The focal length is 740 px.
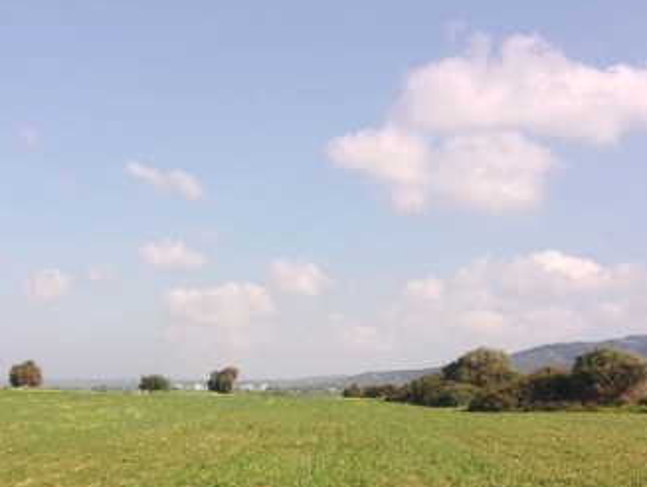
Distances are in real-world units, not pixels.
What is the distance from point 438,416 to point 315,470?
40.4 metres

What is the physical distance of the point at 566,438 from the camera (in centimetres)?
4036

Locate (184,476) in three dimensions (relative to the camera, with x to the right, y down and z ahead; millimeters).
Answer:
(-4564, 7689, 23338)

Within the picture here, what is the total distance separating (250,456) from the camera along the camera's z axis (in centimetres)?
2935

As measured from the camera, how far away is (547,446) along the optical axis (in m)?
35.6

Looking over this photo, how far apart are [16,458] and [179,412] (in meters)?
33.1

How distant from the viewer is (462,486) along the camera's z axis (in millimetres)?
22586

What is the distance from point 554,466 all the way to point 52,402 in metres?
57.8

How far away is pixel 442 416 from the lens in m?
64.2

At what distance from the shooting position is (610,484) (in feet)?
77.0

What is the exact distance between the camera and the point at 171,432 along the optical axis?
40.0 meters

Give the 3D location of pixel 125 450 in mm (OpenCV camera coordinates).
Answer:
(-8593, 9002, 30614)

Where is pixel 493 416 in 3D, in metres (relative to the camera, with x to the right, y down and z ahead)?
(15.16, 15.75, 66.83)

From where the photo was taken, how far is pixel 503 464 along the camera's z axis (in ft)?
91.9

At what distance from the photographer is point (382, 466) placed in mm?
26917
